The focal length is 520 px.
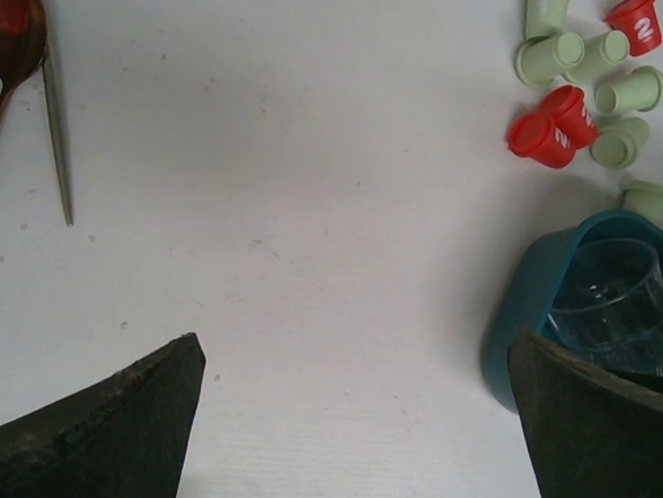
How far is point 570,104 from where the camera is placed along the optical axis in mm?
386

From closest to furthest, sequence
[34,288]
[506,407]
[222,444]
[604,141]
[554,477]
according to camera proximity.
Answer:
1. [554,477]
2. [34,288]
3. [222,444]
4. [506,407]
5. [604,141]

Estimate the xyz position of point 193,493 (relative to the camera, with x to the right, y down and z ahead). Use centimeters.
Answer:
(-8.6, 15.1, 31.2)

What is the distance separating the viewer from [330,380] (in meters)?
0.345

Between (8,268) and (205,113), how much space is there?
149 mm

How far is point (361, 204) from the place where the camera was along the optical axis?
360 millimetres

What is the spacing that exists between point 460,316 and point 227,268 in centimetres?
17.2

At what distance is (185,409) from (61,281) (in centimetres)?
20.6

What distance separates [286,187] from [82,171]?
126 mm

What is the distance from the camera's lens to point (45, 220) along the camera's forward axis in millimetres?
296

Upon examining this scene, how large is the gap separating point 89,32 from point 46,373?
0.206 metres

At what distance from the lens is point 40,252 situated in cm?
29.4

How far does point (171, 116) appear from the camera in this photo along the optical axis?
0.323 meters

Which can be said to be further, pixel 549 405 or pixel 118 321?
pixel 118 321

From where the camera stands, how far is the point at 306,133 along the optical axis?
1.150ft

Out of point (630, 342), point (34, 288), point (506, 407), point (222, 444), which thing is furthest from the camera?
point (506, 407)

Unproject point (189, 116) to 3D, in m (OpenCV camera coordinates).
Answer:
(-0.090, -0.084, 0.327)

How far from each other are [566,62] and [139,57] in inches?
11.70

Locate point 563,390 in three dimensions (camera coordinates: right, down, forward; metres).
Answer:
(0.049, 0.030, 0.108)

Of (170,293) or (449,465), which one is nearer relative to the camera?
(170,293)

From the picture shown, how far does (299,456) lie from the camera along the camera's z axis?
335mm

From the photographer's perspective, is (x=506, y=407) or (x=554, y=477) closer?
(x=554, y=477)

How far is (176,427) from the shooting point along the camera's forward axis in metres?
0.124
